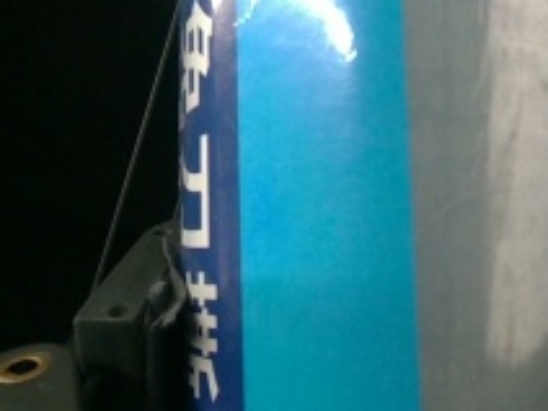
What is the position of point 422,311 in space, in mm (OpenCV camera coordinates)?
(16, 12, 60)

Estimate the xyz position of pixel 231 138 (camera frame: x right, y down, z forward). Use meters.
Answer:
(-0.005, -0.008, 0.067)

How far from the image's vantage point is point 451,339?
0.060 m

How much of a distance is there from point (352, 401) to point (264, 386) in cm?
1.0

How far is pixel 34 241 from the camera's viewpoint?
0.946 metres

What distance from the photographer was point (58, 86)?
0.954 meters

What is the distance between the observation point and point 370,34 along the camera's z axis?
0.062m

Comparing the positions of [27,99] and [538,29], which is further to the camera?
[27,99]

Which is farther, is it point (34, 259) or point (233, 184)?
point (34, 259)

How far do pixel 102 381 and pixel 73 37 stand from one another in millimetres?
978

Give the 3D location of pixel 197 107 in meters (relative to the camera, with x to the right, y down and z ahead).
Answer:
(-0.009, -0.012, 0.071)

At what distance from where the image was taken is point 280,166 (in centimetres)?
6.4

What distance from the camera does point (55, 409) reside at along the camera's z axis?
0.064m

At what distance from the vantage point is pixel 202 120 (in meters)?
0.070

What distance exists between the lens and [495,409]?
60 millimetres

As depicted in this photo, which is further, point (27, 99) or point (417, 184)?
point (27, 99)

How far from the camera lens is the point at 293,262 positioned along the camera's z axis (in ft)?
0.208

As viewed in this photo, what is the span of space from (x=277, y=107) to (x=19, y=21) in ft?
3.271

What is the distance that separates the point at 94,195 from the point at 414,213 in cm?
95.7

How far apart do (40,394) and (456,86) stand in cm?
5.9
